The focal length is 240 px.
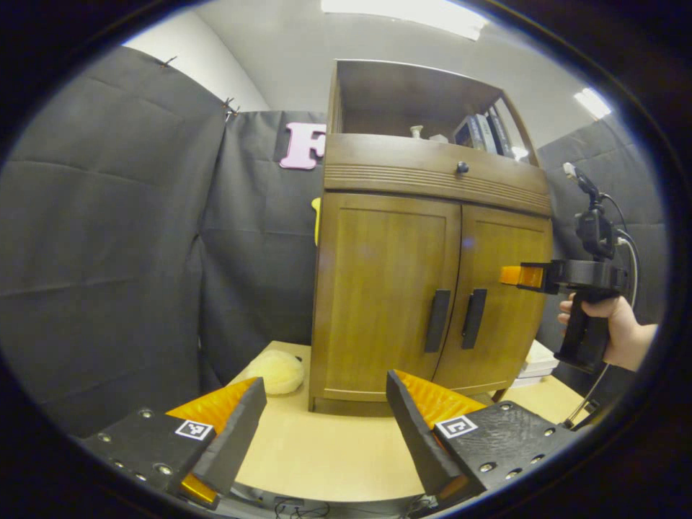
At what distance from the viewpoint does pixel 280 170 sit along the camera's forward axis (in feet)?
2.91

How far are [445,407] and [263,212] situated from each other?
94.5 cm

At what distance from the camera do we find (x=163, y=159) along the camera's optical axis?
0.67 m

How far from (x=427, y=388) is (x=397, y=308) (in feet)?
0.80

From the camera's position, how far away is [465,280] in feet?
1.12

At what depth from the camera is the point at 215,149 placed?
885 millimetres

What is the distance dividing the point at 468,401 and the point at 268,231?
3.008 feet

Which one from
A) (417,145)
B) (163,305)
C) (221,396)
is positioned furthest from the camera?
(163,305)

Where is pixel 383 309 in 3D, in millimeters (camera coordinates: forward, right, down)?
(352, 61, 89)

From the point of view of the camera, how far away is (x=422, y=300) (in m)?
0.35

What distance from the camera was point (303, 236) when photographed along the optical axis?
896 mm

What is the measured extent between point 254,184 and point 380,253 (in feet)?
2.56

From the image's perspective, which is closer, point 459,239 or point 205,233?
point 459,239

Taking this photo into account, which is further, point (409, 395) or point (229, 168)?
point (229, 168)

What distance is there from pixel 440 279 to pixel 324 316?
197 millimetres

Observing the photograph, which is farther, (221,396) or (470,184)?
(470,184)

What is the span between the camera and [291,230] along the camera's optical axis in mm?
896

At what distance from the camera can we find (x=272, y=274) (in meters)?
0.90

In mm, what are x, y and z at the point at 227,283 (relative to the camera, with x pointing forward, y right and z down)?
(899, -510, 119)

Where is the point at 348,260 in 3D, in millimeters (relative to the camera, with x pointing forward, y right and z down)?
(351, 4, 2)

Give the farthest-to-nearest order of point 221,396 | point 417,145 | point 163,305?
point 163,305, point 417,145, point 221,396

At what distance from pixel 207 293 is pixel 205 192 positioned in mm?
532

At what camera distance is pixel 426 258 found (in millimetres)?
345
